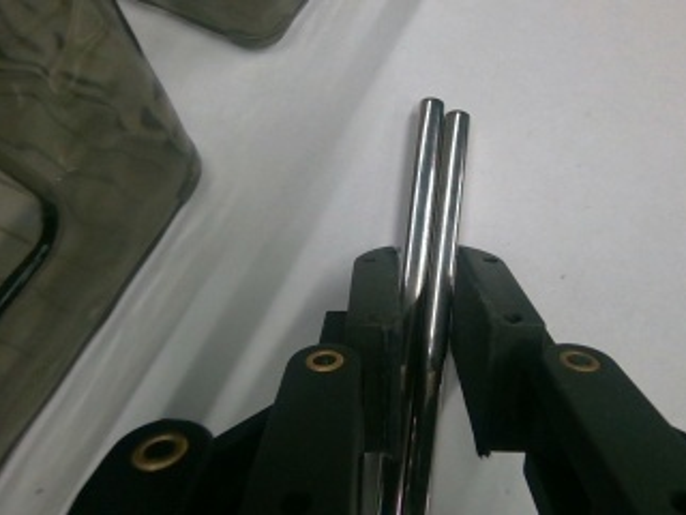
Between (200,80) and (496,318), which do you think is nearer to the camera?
(496,318)

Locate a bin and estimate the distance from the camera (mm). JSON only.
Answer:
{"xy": [37, 194], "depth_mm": 79}

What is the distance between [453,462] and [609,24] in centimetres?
14.1

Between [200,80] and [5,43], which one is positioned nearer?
[5,43]

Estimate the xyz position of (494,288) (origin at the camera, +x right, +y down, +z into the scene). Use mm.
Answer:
(27, 6, 82)

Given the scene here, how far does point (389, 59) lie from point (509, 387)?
10.5 cm

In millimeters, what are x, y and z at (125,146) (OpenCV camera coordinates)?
(-42, -21, 94)

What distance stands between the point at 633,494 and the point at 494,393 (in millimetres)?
29

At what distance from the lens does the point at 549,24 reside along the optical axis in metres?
0.141

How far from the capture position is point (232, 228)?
122mm

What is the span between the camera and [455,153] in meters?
0.109

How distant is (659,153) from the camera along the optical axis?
126 millimetres

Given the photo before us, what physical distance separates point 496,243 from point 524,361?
2.06 inches

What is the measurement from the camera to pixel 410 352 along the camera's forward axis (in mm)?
92

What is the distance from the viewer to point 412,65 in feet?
0.451

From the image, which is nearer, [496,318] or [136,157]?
[496,318]

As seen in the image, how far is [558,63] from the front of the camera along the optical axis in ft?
0.448

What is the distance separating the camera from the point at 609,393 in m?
0.059
